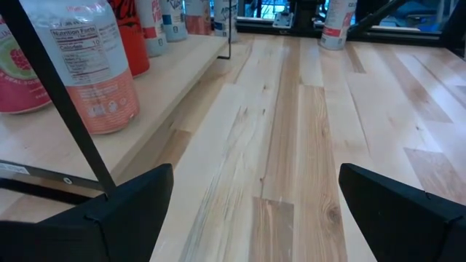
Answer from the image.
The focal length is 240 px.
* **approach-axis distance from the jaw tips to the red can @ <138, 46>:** 25.0 cm.
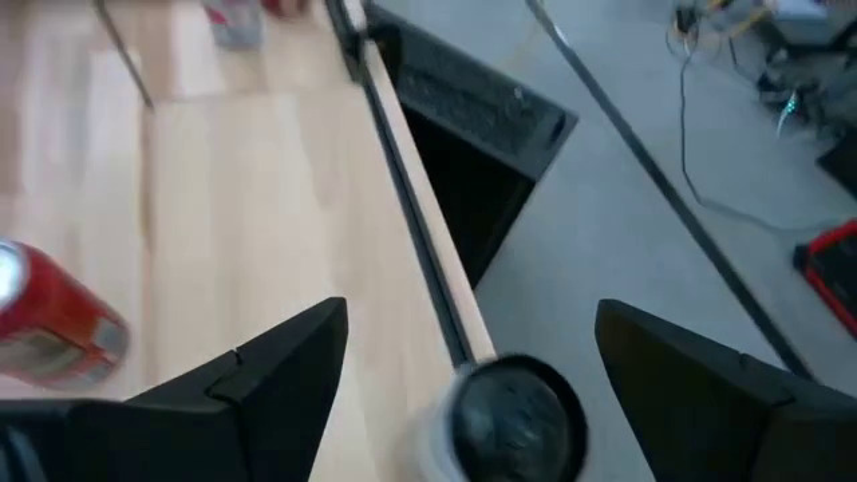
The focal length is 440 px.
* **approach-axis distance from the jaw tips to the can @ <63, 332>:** 12.4 cm.
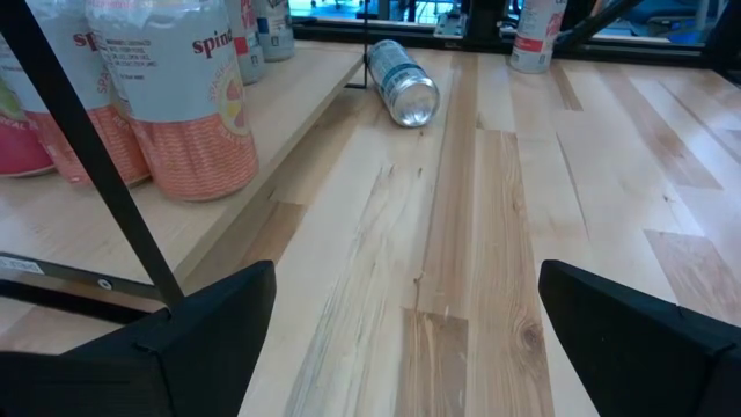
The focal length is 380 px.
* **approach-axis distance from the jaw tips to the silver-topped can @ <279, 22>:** 39.5 cm.
